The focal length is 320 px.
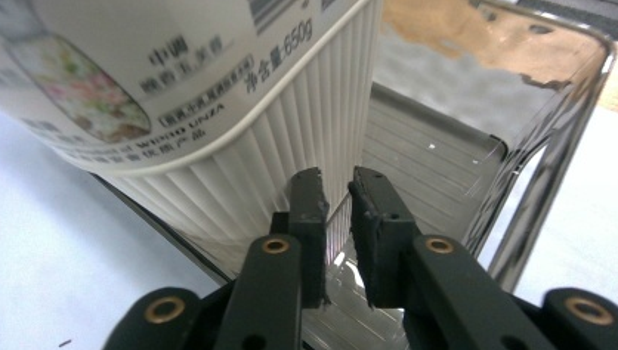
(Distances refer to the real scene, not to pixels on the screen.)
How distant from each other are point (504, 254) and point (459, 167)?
9.3 centimetres

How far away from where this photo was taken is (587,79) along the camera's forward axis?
12.0 centimetres

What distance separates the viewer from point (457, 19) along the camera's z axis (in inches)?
5.90

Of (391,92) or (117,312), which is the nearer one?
(117,312)

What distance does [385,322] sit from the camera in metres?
0.150

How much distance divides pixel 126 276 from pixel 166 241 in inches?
1.04

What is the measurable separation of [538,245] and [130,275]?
21.1cm

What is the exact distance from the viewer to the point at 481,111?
0.181m

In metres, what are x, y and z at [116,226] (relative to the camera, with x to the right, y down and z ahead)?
(-0.111, 0.030, 0.183)

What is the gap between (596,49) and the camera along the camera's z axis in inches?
4.88

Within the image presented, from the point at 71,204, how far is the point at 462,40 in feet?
0.777

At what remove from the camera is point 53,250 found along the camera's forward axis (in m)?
0.180

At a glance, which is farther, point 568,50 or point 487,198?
point 487,198

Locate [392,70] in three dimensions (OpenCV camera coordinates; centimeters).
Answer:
(5.2, -6.5, 19.9)

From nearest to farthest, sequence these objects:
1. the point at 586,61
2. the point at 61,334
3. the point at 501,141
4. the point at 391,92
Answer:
the point at 586,61, the point at 61,334, the point at 501,141, the point at 391,92

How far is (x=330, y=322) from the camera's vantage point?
0.496 ft

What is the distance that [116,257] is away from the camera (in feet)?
0.574
